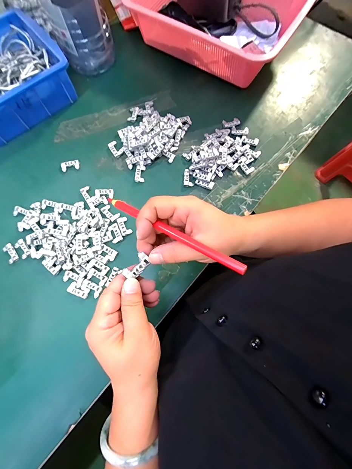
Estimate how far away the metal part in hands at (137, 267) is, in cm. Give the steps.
Edge pixels: (147, 255), (126, 278)
Actual size parallel to the image plane ~ 3.1 cm
Size in the image = sqrt((147 - 126)**2 + (278 - 255)**2) = 31 px
Focal length ~ 220 px
Depth = focal length * actual size / size in the image = 220 * 3.1 / 31 = 22.0 cm
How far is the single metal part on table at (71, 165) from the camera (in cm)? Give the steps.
Edge pixels: (60, 167), (80, 163)
Actual size parallel to the image plane ~ 3.5 cm
Size in the image = sqrt((80 - 60)**2 + (167 - 163)**2) = 20 px
Depth = focal length * actual size / size in the image = 220 * 3.5 / 20 = 38.5 cm
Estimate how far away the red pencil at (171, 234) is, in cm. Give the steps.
Edge pixels: (107, 199), (246, 271)
Actual size parallel to the image plane ~ 15.6 cm
Size in the image = sqrt((246 - 107)**2 + (271 - 199)**2) = 157 px
Depth = focal length * actual size / size in the image = 220 * 15.6 / 157 = 21.9 cm
